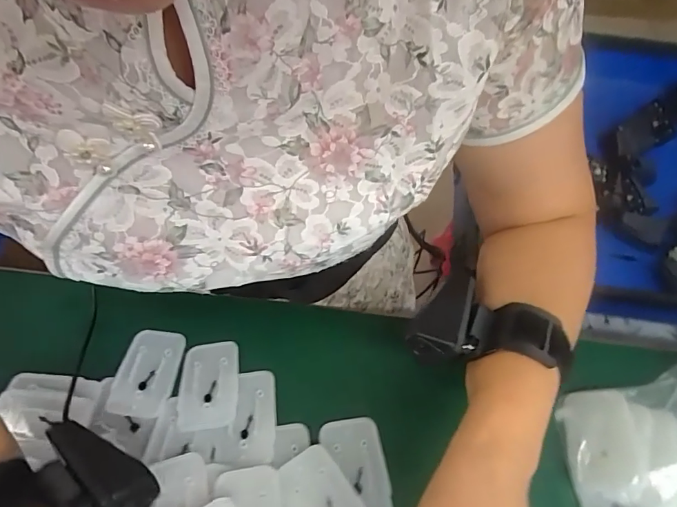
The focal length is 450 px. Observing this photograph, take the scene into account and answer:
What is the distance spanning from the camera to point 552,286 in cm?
28.8

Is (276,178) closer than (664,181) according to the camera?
Yes

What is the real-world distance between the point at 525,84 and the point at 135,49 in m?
0.190

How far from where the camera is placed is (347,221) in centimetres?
26.0

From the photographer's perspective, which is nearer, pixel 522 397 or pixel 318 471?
pixel 522 397

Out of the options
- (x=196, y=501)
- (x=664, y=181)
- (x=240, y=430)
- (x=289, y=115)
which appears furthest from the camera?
(x=664, y=181)

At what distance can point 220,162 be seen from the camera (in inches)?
9.30

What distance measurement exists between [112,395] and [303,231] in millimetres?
213

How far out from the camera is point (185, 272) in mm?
267

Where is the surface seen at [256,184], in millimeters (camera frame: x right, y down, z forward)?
(-44, -37, 247)

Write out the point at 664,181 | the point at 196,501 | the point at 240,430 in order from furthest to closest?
the point at 664,181 > the point at 240,430 > the point at 196,501

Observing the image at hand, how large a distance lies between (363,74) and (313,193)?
0.069 metres

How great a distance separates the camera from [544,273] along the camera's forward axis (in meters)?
0.293

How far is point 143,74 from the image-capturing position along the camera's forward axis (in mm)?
182

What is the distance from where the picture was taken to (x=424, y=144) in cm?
23.2

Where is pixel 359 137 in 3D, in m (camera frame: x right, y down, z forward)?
(0.011, -0.059, 0.230)

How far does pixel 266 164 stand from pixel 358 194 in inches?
2.10

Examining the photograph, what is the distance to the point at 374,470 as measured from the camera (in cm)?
32.5

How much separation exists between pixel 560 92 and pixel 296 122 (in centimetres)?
14.8

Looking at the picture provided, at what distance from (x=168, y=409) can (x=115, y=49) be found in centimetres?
26.1

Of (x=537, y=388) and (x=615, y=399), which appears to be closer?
(x=537, y=388)

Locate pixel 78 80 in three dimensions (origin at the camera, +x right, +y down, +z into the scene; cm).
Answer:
(-10.7, -7.1, 18.8)

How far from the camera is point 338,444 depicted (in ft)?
1.090
